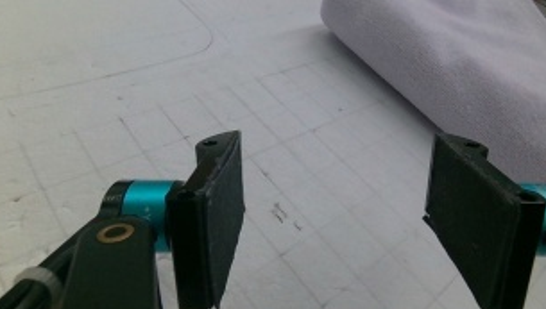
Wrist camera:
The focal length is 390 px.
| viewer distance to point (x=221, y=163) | 8.6 centimeters |
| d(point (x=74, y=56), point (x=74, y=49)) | 0.6 centimeters |
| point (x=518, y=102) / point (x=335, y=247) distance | 12.0 centimeters |
